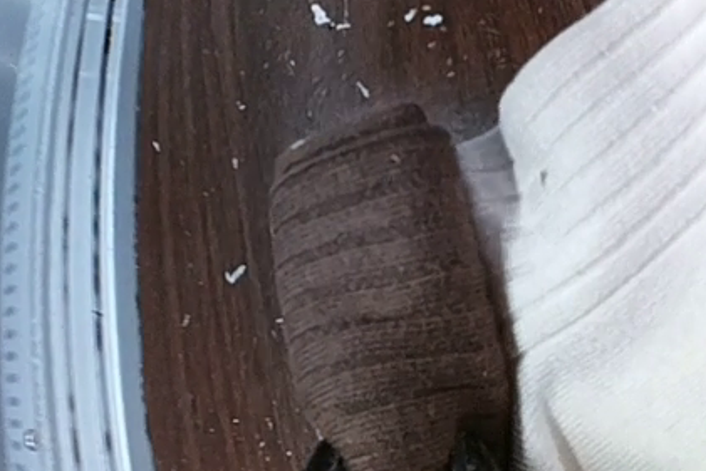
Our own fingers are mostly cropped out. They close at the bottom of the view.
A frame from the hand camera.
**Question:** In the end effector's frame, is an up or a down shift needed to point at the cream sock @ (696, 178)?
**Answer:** Shift up.

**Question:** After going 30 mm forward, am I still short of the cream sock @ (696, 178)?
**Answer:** no

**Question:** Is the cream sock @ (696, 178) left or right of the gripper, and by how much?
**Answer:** It comes to 4.7 cm right.

